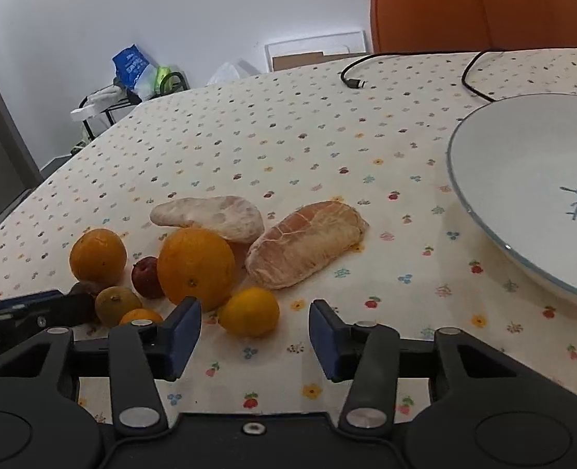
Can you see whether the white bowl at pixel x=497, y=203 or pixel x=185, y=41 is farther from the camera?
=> pixel x=185, y=41
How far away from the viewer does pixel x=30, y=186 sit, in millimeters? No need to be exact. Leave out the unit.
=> 2351
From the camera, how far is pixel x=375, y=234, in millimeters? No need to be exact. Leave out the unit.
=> 220
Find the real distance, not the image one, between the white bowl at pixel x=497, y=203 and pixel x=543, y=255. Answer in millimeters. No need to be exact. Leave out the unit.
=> 41
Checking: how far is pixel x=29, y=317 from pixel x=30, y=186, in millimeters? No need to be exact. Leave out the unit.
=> 2831
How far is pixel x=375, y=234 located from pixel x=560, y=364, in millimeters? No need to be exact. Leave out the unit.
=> 126
